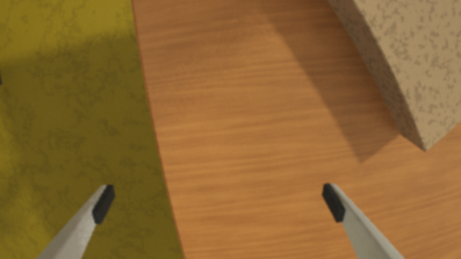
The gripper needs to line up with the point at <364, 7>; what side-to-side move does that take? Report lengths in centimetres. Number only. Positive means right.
+6.8

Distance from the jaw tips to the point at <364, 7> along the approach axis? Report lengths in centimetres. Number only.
4.7

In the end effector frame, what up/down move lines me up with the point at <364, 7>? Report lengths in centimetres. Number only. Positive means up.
+6.6

